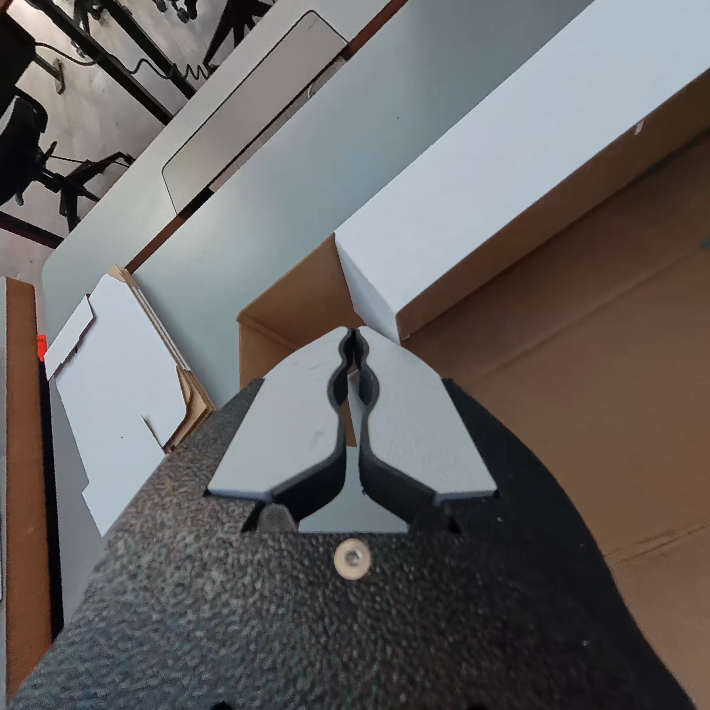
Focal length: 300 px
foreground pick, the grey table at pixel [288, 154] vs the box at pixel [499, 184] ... the box
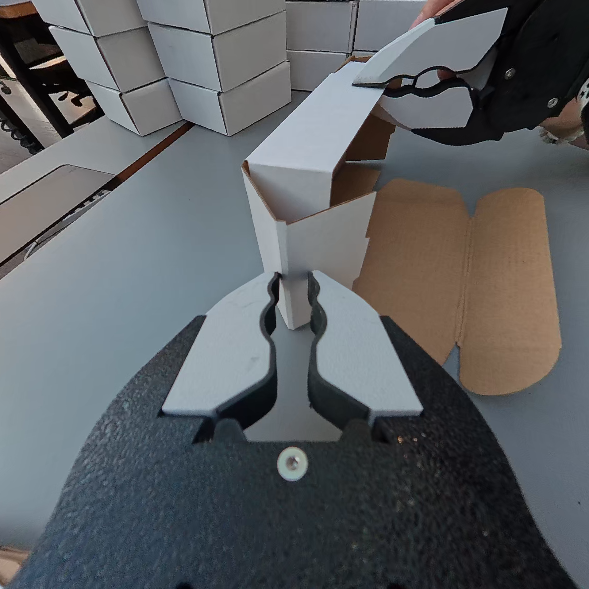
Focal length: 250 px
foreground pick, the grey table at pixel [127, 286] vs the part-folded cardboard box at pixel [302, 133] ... the part-folded cardboard box
